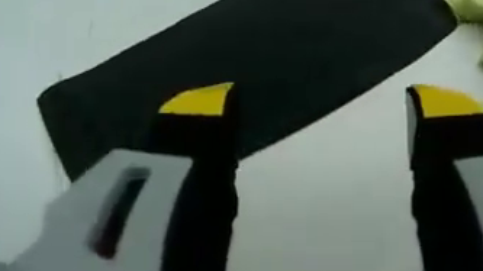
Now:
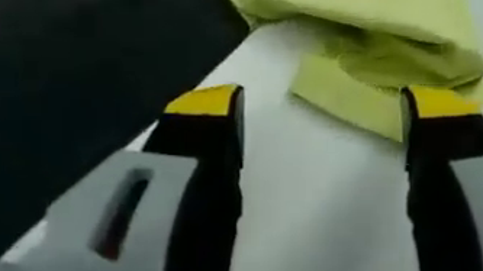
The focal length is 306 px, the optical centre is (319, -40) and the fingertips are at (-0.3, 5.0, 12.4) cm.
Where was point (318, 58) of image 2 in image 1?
out of view
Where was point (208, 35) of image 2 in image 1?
[433, 25]
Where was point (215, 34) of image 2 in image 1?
[437, 24]
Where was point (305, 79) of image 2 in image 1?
out of view
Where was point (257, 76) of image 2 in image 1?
[460, 51]
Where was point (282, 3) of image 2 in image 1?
[480, 8]
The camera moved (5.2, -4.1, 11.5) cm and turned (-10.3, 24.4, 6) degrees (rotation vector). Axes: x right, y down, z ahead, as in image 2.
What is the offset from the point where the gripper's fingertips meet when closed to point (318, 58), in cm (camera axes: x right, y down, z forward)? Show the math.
Match in image 1: out of view, so can't triangulate
Depth by eye ≈ 17.0 cm
Right of the camera ≈ -0.1 cm
Down from the camera ≈ 5.6 cm
From the fingertips = (right, down, depth) - fingertips = (-0.1, 5.6, 17.0) - (-0.3, 5.0, 12.4) = (0.2, 0.6, 4.6) cm
Between the fingers? no
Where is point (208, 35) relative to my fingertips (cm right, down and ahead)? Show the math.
Match in image 1: (433, 25)
Lens distortion: too large to triangulate
Depth by eye ≈ 15.9 cm
Right of the camera ≈ -6.2 cm
Down from the camera ≈ 4.2 cm
From the fingertips = (right, down, depth) - fingertips = (-6.2, 4.2, 15.9) - (-0.3, 5.0, 12.4) = (-5.9, -0.8, 3.5) cm
Between the fingers? no
